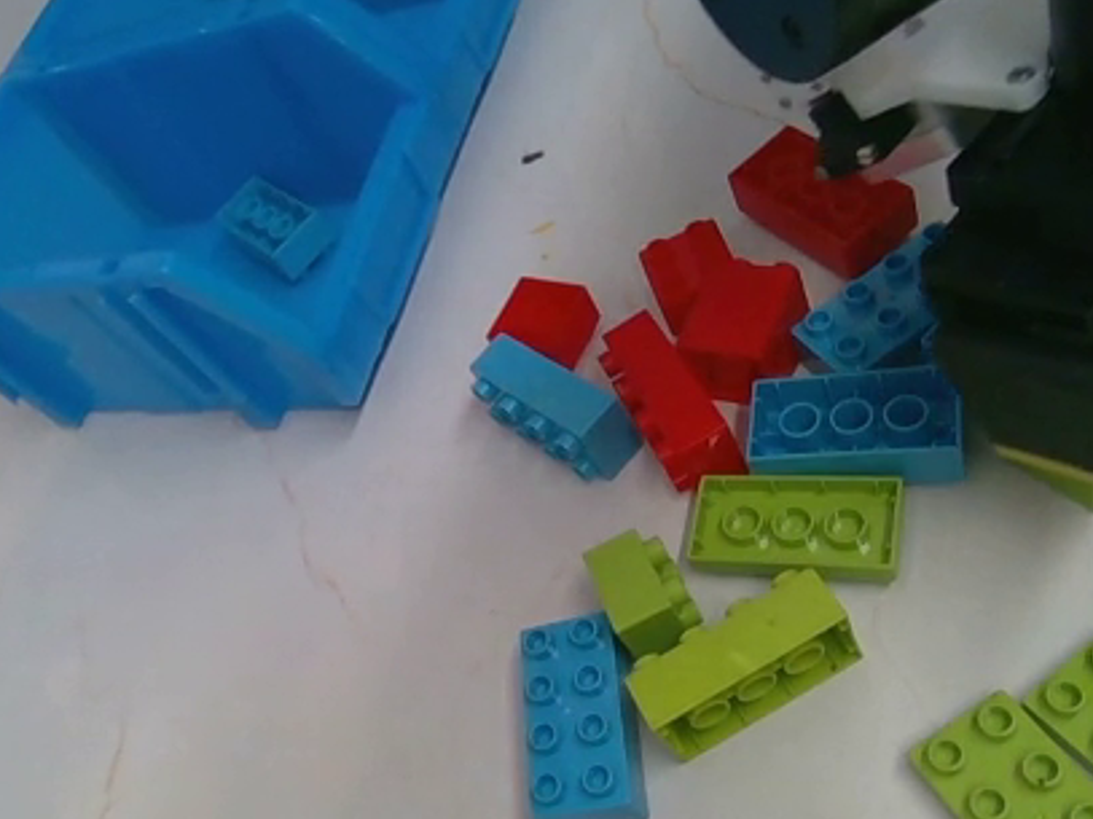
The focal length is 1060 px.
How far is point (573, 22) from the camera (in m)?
0.537
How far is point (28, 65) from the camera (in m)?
0.538
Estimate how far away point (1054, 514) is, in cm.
31.0
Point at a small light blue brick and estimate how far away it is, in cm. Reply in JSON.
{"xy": [874, 326], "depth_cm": 34.8}
